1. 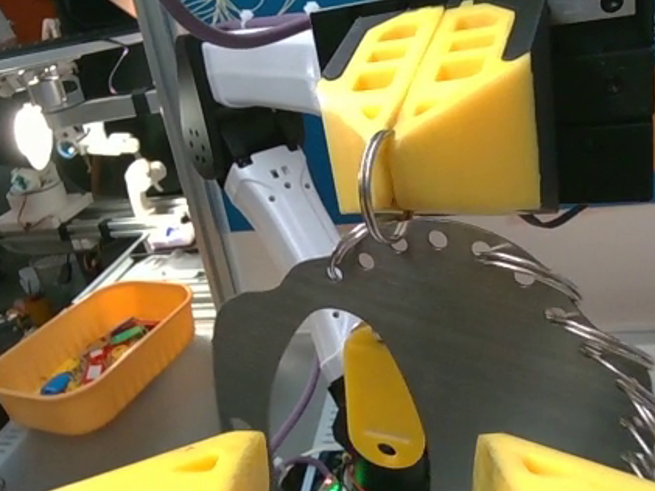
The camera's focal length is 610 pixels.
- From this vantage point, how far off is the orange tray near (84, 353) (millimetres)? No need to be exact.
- 820 millimetres or so.
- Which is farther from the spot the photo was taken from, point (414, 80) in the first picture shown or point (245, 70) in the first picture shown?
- Farther: point (245, 70) in the first picture shown
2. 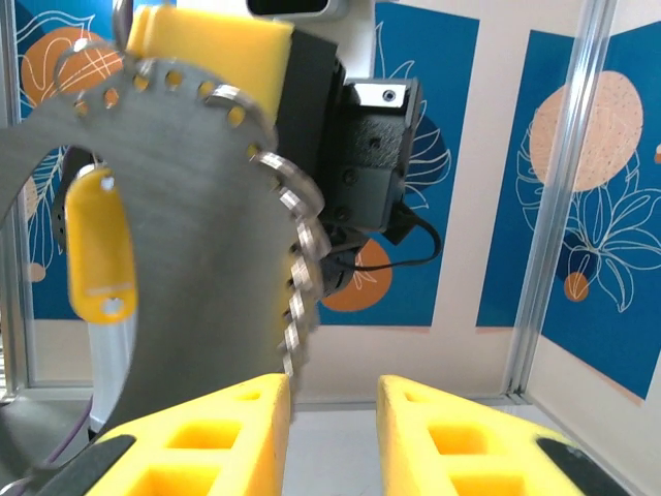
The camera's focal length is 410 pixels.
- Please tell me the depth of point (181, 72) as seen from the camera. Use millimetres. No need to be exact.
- Roughly 99 millimetres.
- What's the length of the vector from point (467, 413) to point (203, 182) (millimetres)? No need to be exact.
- Around 73 millimetres.
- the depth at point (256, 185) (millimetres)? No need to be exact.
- Maybe 94 millimetres.
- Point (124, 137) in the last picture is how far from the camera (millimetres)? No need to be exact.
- I'd say 92 millimetres.
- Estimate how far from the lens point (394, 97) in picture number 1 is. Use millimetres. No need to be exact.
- Approximately 129 millimetres.
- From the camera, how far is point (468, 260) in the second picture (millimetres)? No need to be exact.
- Looks like 860 millimetres.
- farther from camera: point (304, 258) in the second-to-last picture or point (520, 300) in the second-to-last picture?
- Probably point (304, 258) in the second-to-last picture.
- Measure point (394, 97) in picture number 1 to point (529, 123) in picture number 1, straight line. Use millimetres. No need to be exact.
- I get 29 millimetres.
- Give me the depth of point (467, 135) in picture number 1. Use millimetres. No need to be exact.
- Approximately 121 millimetres.
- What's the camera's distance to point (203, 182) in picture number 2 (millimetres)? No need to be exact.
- About 93 millimetres from the camera.
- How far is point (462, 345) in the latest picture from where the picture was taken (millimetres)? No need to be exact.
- I'd say 910 millimetres.
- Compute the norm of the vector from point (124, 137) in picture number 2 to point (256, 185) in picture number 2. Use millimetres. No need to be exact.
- About 32 millimetres, straight-line.
